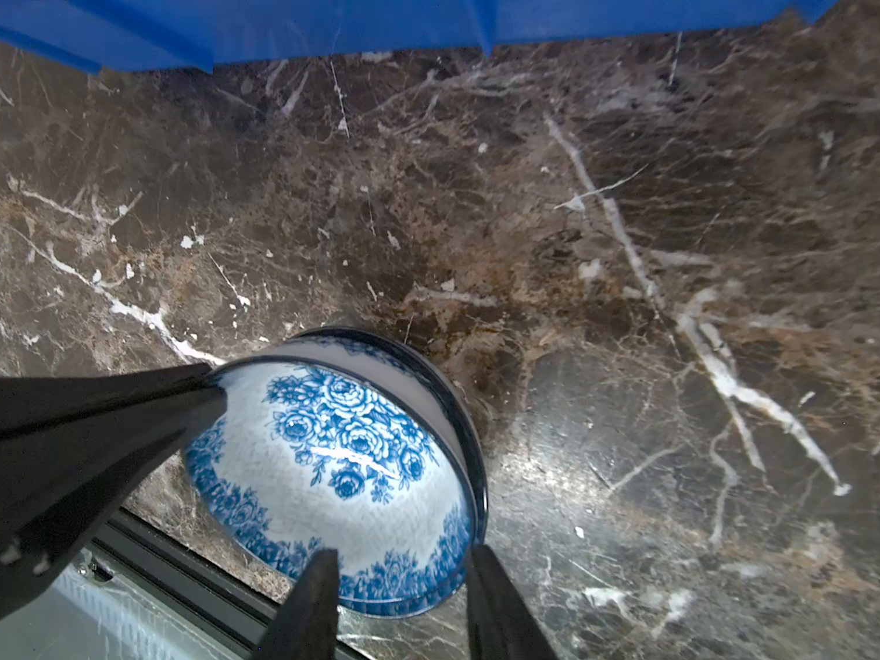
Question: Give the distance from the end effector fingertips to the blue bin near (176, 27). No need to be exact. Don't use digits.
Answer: nine inches

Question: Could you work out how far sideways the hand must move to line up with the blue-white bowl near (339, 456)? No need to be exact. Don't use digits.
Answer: one inch left

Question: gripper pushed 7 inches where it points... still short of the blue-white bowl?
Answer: no

